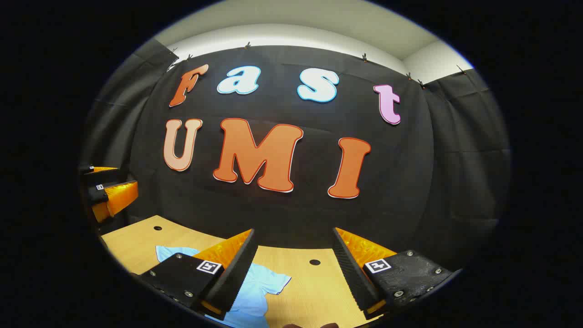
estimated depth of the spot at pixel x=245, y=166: 58.6 cm
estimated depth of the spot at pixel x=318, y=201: 61.6 cm
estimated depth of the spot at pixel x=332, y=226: 64.0 cm
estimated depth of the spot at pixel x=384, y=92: 63.3 cm
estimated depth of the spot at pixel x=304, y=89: 60.6 cm
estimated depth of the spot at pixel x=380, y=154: 62.4 cm
